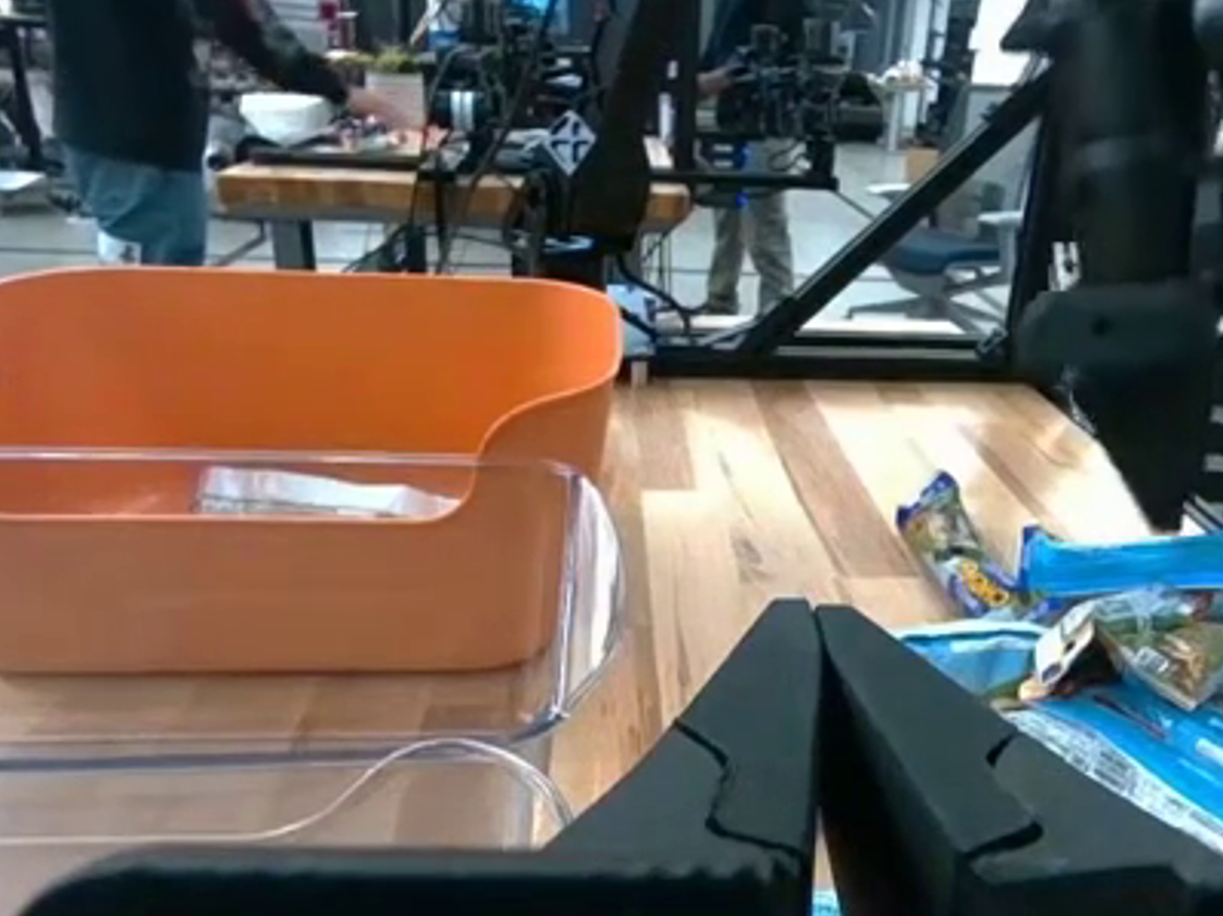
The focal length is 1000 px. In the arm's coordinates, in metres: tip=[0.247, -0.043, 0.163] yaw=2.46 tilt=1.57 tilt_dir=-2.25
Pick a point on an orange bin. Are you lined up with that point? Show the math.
Orange bin: at (87, 580)
Going straight down, the gripper lands: below the image
Gap right in the image ≈ -0.236 m
Gap up in the image ≈ 0.217 m
Image right, in the arm's axes = (cos(yaw), sin(yaw)) = (cos(2.46), sin(2.46)) = (-0.777, 0.630)
Image up, in the arm's axes = (-sin(yaw), cos(yaw)) = (-0.630, -0.777)
Move = gap right × image right + gap up × image up = -0.236 × (-0.777, 0.630) + 0.217 × (-0.630, -0.777) = (0.047, -0.317) m
Target = tip + move = (0.247, -0.043) + (0.047, -0.317) = (0.294, -0.360) m
Length of the move = √(0.047² + (-0.317)²) = 0.320 m
Lined up (within 0.02 m)? 0.320 ≥ 0.02, so no
